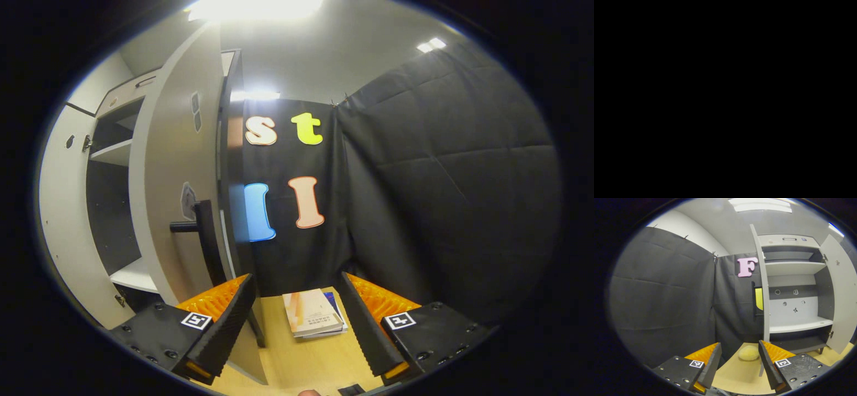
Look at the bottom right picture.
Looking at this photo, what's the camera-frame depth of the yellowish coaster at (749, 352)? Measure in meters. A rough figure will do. Around 0.57 meters.
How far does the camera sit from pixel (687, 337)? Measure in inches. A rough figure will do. Around 28 inches.
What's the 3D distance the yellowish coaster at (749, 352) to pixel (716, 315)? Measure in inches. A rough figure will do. Around 27 inches.
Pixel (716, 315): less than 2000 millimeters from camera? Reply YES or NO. YES.
